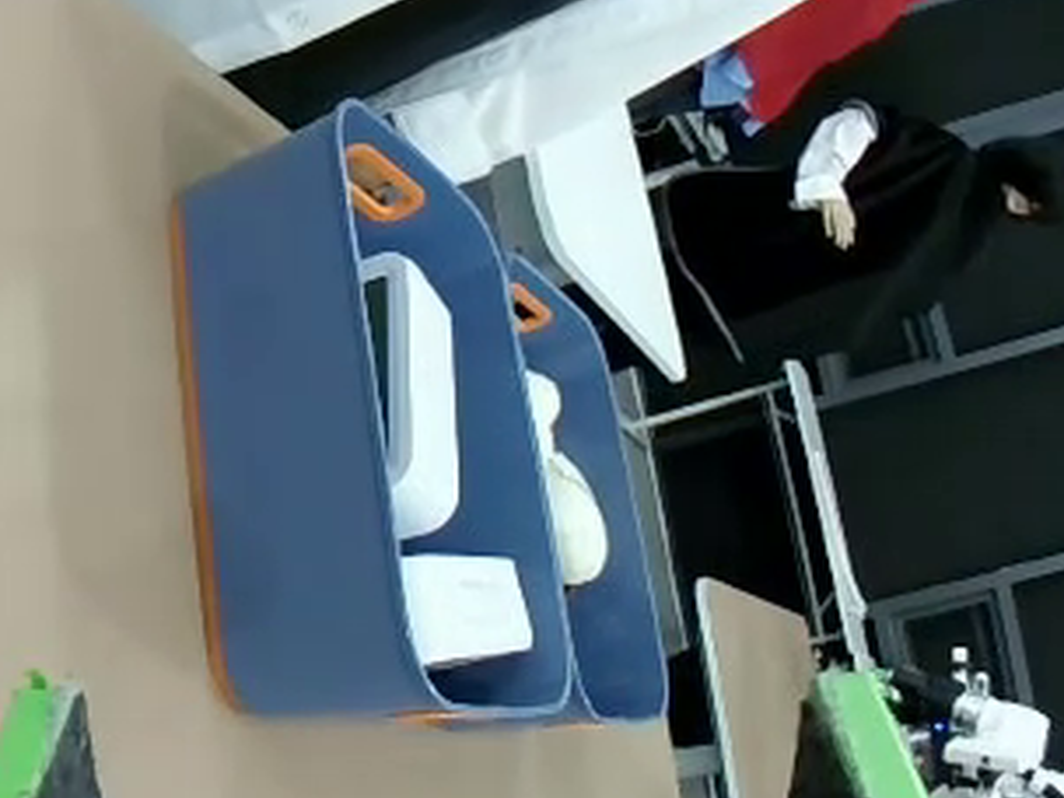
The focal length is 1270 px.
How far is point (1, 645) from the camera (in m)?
0.405
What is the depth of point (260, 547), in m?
0.512
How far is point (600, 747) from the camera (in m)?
0.943
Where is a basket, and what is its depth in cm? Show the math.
Pixel: (288, 414)
Edges: (310, 126), (400, 714)
Size in the image = √((400 − 310)² + (714 − 126)²) = 595 px
Physical size ≈ 25.4 cm
Depth = focal length × physical size ÷ size in the image = 1270 × 25.4 ÷ 595 = 54.2 cm
